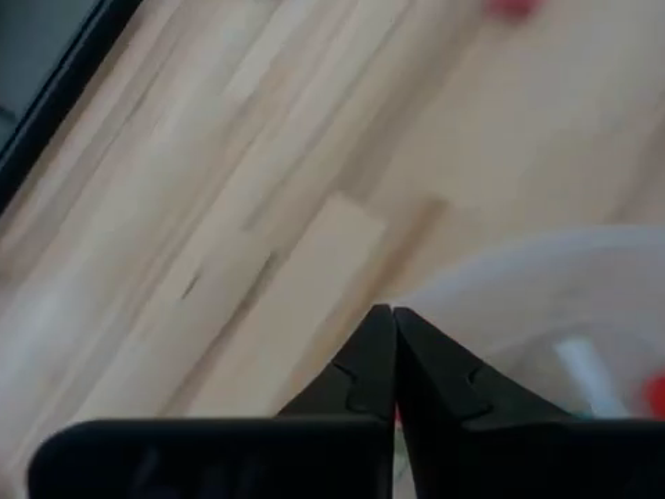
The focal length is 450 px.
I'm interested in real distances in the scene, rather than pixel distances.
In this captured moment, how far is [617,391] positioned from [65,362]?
33.9 cm

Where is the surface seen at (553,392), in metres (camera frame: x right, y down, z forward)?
(0.103, 0.067, 0.203)

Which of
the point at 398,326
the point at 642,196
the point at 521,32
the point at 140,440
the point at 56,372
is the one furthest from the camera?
the point at 56,372

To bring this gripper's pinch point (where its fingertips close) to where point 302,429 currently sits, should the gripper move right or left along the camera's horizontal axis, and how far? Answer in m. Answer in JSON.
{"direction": "left", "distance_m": 0.017}

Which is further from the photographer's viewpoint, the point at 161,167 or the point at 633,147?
the point at 161,167

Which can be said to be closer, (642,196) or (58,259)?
(642,196)

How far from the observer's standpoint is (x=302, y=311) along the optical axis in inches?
10.24

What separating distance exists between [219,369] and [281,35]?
0.744ft

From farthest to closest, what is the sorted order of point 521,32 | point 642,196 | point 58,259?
point 58,259, point 521,32, point 642,196

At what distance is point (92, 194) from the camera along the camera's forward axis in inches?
13.74

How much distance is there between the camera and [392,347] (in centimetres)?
8.2

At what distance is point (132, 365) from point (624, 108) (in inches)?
12.73

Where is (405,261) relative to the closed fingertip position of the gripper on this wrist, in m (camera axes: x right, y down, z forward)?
(0.025, -0.014, 0.135)

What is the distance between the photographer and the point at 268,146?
0.30 metres

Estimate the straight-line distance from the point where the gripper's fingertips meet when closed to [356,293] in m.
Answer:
0.14

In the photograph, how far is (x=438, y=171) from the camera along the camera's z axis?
0.25 meters

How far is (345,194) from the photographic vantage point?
266mm

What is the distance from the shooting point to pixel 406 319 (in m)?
0.10

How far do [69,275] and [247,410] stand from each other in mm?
182

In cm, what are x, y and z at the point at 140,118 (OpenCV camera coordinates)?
(-14.6, -10.0, 34.8)

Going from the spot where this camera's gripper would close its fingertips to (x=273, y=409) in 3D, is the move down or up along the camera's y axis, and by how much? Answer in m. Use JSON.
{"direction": "down", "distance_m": 0.070}

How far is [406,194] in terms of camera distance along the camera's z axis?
0.826 feet

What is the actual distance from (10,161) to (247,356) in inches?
10.83

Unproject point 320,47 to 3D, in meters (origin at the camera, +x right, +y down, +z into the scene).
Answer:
(-0.008, -0.133, 0.298)

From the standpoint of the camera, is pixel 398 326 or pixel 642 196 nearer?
pixel 398 326

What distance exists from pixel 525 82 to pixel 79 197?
1.069 ft

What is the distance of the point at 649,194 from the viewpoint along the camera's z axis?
0.21m
